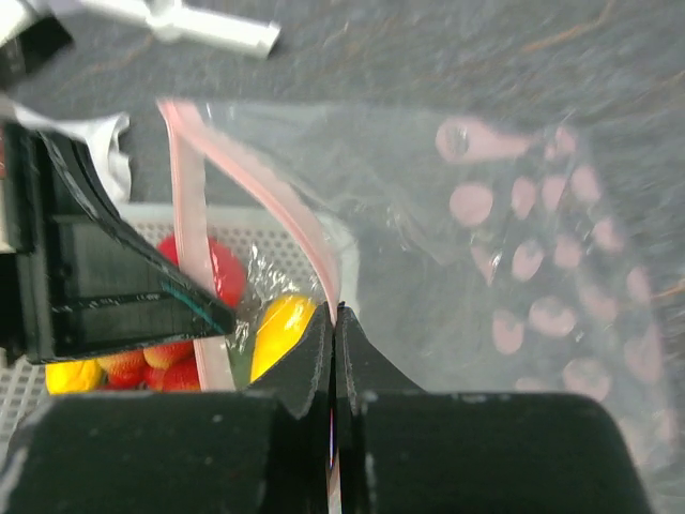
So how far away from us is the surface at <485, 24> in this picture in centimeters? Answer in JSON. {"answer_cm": 44.1}
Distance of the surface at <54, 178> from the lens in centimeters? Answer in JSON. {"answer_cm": 17.8}
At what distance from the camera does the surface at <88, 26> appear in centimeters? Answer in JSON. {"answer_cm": 62.0}
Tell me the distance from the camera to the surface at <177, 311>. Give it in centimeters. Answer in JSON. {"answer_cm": 20.3}
